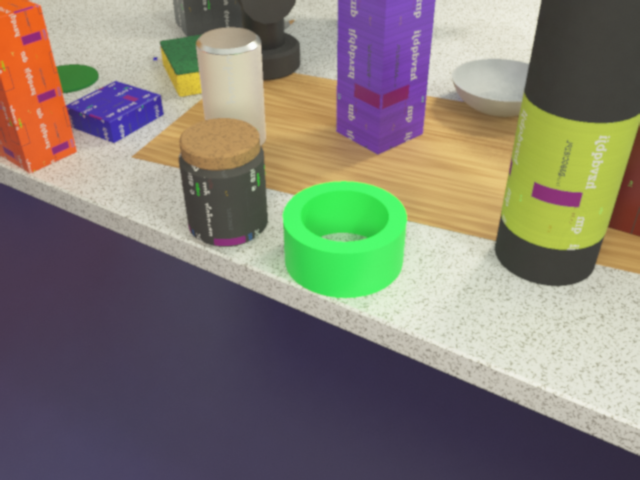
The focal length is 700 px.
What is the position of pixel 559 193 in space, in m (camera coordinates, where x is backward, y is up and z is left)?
(-0.539, 0.036, -0.185)

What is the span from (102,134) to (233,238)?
10.47 inches

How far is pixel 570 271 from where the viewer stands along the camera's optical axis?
584 mm

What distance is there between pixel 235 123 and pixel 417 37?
22.6 cm

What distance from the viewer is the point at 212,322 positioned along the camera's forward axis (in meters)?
1.652

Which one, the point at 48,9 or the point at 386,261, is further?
the point at 48,9

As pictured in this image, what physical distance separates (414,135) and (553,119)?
0.292 meters

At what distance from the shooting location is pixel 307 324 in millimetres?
1645

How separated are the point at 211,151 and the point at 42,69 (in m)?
0.245

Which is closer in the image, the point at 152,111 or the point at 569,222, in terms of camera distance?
the point at 569,222

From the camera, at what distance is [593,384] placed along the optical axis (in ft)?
1.671

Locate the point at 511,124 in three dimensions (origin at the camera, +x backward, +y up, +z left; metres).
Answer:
(-0.822, 0.136, -0.226)

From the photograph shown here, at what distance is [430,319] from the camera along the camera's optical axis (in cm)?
56.4

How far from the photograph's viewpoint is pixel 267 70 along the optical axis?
90.9 cm

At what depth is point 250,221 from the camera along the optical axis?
62.6cm

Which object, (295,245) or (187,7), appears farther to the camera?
(187,7)

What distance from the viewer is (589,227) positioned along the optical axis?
1.831 feet

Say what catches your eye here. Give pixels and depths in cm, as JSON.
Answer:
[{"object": "bowl", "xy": [492, 84], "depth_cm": 88.7}]
